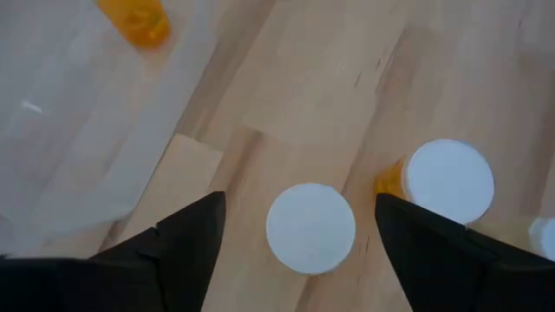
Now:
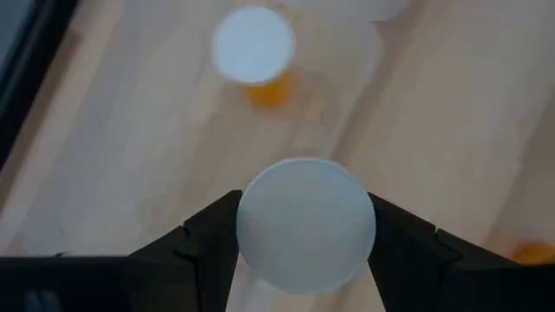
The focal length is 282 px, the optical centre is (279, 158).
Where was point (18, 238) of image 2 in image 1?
out of view
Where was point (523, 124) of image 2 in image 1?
[374, 67]
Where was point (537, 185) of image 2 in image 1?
[389, 118]
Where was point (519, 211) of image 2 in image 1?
[375, 142]
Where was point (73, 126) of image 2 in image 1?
out of view
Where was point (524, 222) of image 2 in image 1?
[380, 152]
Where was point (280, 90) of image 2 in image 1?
[149, 27]
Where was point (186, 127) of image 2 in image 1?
[63, 70]
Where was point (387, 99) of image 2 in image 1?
[256, 45]
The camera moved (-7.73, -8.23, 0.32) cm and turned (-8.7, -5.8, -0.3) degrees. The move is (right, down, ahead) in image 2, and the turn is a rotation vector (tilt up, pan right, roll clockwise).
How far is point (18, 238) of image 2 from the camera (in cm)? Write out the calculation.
Match in image 1: out of view, so can't triangulate
Depth by eye ≈ 23.7 cm
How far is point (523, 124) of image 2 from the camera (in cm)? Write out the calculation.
Match in image 1: (374, 67)
Lens distortion: small
With the camera's turn undone = (374, 67) rotated by (8.7, 5.8, 0.3) degrees = (415, 12)
Parallax in y = 12 - 124 = -112 px
Pixels from centre = 12 - 158 = -146 px
Depth = (focal length × move down - pixels from centre × move ahead) / parallax = (282 × (-8.23) - (-146) × 0.32) / (-112) = (-2320.86 - (-46.72)) / (-112) = -2274.14 / (-112) = 20.3 cm
